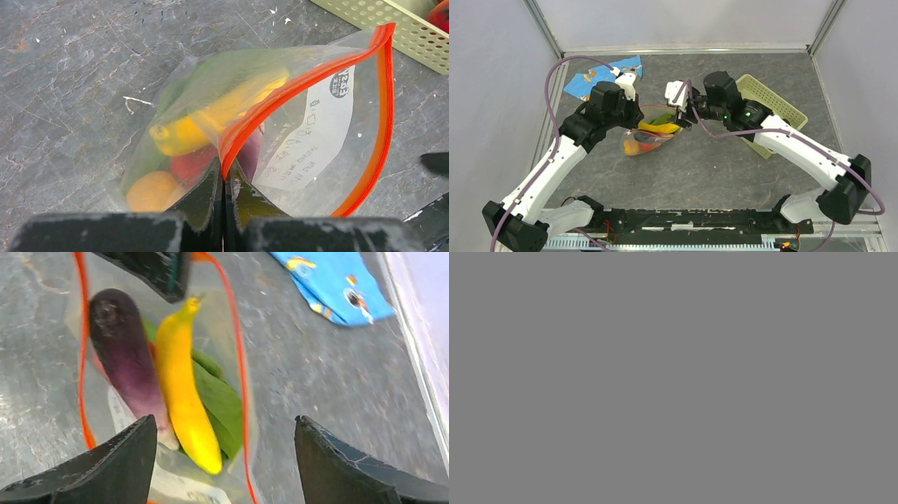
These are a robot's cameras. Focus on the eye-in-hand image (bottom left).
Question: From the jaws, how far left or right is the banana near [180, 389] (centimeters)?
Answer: Left 4.5 cm.

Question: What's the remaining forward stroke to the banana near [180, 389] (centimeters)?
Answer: 11.8 cm.

